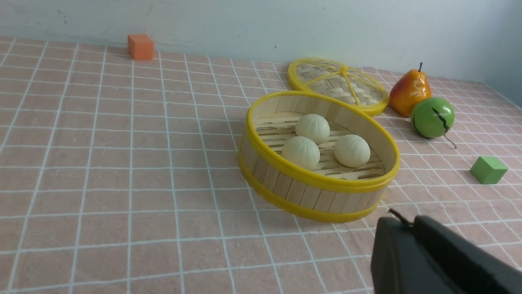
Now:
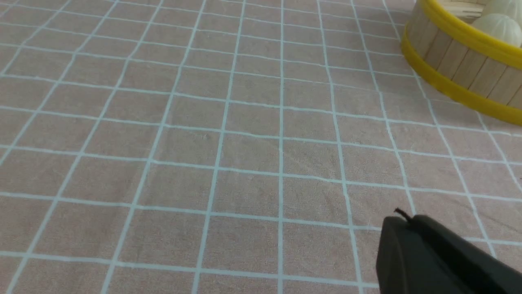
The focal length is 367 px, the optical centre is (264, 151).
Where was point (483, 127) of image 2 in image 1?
[298, 229]
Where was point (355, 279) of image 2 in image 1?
out of view
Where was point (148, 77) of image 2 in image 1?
out of view
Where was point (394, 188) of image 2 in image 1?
out of view
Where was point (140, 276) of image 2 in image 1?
out of view
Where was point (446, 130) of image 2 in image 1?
[270, 239]
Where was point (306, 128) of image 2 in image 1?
[152, 262]
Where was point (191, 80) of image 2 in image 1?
[38, 231]
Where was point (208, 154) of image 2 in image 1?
out of view
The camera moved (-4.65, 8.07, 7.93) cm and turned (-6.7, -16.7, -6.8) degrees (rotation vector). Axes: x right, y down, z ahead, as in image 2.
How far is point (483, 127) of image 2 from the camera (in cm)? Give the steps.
In image 1: (298, 229)
Lens distortion: small
With the camera's turn undone = (298, 229) rotated by (6.7, 16.7, 6.8) degrees = (403, 199)
Shift in x = 403 − 483 = -80 px
Pixels from centre = 403 − 264 = 139 px
Depth = (focal length × move right − pixels from centre × move ahead) / shift = (367 × (-4.65) − 139 × 7.93) / (-80) = (-1706.55 − 1102.27) / (-80) = -2808.82 / (-80) = 35.1 cm
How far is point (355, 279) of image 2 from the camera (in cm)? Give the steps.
In image 1: out of view, so can't triangulate
Depth ≈ 22.7 cm
